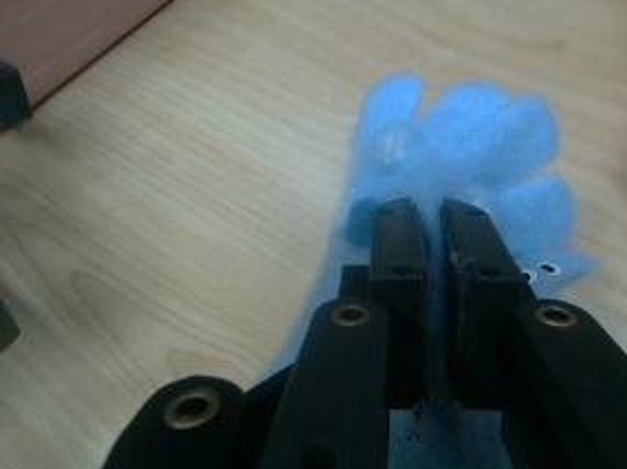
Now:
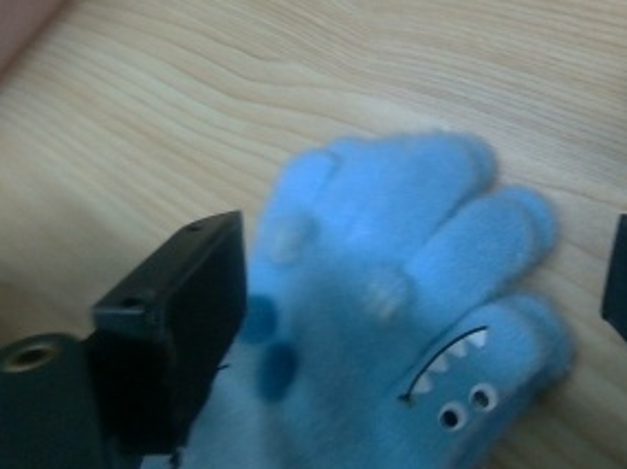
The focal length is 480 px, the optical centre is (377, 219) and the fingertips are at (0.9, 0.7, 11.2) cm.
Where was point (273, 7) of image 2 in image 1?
[339, 71]
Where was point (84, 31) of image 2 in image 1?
[151, 59]
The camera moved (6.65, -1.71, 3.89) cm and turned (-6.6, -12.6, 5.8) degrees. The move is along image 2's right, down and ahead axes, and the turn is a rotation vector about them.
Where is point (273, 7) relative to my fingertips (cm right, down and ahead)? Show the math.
Match in image 1: (339, 71)
Lens distortion: small
Without the rotation = (339, 71) rotated by (6.6, 12.6, -5.8) degrees = (427, 7)
Shift in x = 427 - 273 = 154 px
Pixels from centre = 427 - 377 = 50 px
Depth = (focal length * move right - pixels from centre * move ahead) / shift = (480 * 6.65 - 50 * 3.89) / 154 = (3192 - 194.5) / 154 = 2997.5 / 154 = 19.5 cm
Right of the camera = (x - centre x) * depth / focal length = (273 - 377) * 19.5 / 480 = -4.2 cm
Down from the camera = (y - centre y) * depth / focal length = (7 - 219) * 19.5 / 480 = -8.6 cm
From the fingertips = (right, down, depth) - fingertips = (-4.2, -8.6, 19.5) - (0.9, 0.7, 11.2) = (-5.1, -9.3, 8.3) cm
Would closing now pinch that exact spot? no
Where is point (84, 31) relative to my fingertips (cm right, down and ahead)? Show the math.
Match in image 1: (151, 59)
Lens distortion: small
Without the rotation = (151, 59) rotated by (6.6, 12.6, -5.8) degrees = (246, 28)
Shift in x = 246 - 84 = 162 px
Pixels from centre = 246 - 377 = -131 px
Depth = (focal length * move right - pixels from centre * move ahead) / shift = (480 * 6.65 - (-131) * 3.89) / 162 = (3192 - (-509.59)) / 162 = 3701.59 / 162 = 22.8 cm
Right of the camera ≈ -14.1 cm
Down from the camera ≈ -9.0 cm
From the fingertips = (right, down, depth) - fingertips = (-14.1, -9.0, 22.8) - (0.9, 0.7, 11.2) = (-15.0, -9.7, 11.6) cm
Would closing now pinch that exact spot? no
